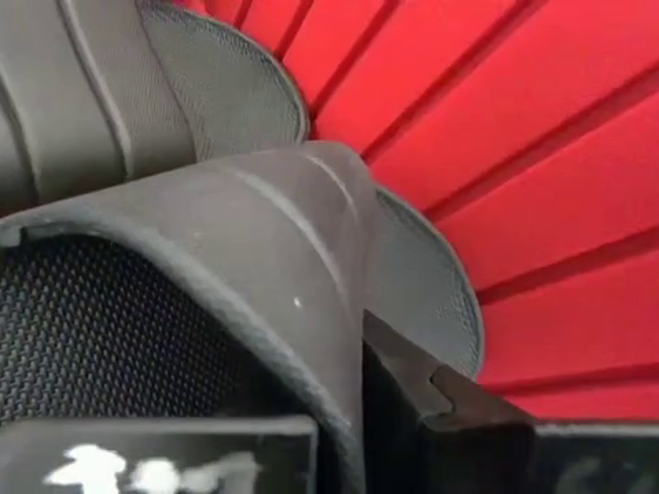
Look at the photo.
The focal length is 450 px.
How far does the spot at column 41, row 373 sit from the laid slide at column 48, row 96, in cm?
7.5 cm
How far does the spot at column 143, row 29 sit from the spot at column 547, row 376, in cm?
17.5 cm
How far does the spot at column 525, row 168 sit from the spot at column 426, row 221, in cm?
3.4 cm
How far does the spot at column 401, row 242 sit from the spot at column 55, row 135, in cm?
11.0 cm
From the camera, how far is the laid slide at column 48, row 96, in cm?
11.4 cm
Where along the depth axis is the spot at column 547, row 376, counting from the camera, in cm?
14.6 cm
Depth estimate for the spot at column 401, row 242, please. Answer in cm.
15.6 cm
